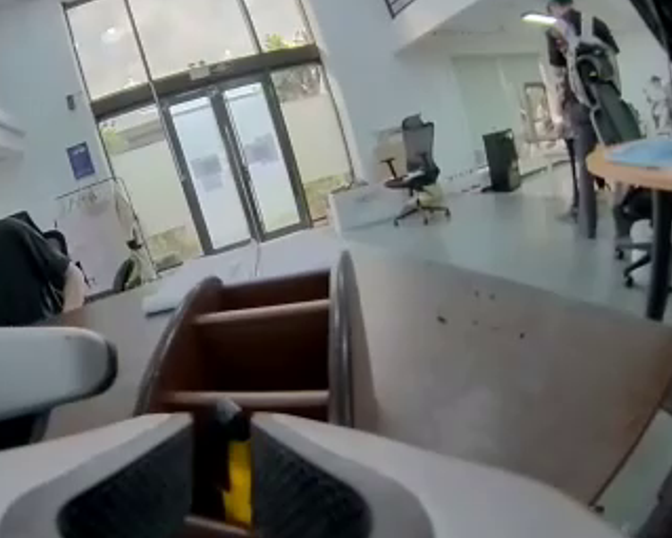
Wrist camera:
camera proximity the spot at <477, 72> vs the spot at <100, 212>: the spot at <100, 212>
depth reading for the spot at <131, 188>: 9 feet
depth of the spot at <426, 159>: 10 feet
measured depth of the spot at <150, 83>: 9 feet
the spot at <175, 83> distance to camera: 9 feet
